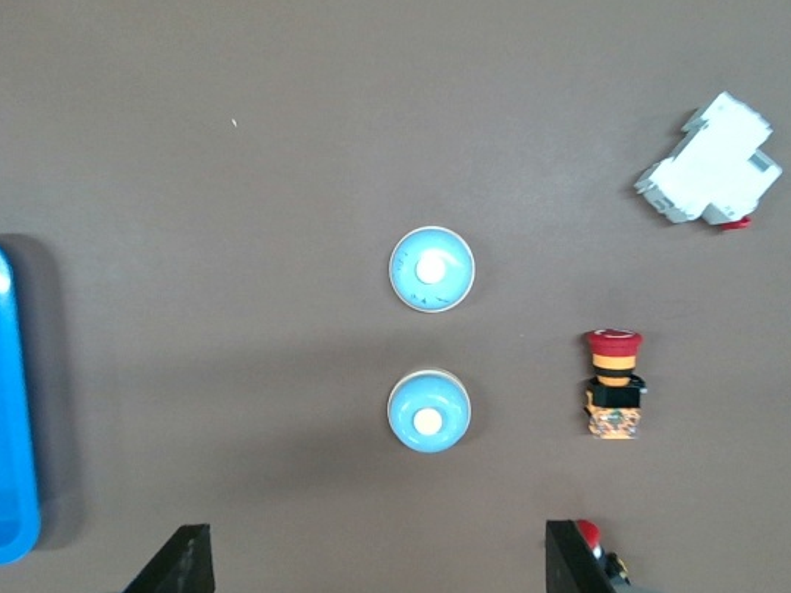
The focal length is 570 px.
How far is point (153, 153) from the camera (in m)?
0.440
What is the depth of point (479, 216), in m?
0.428
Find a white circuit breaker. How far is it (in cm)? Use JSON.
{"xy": [709, 162], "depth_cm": 37.7}
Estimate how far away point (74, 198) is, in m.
0.447
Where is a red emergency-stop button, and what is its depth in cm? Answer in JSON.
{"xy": [614, 385], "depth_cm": 40.6}
